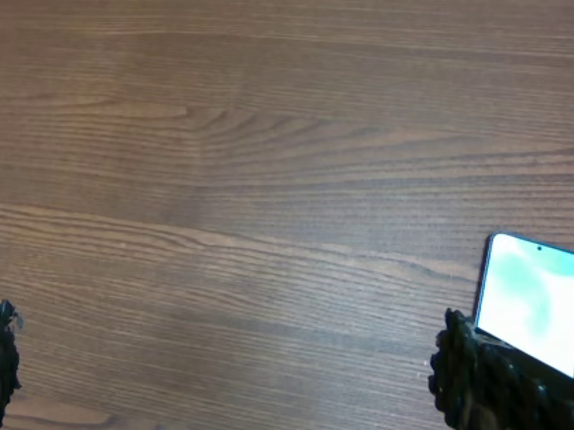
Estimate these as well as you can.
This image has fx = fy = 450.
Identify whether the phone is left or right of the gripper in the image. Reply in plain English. Compared with the jaws, the phone is off to the right.
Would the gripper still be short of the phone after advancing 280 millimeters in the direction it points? No.
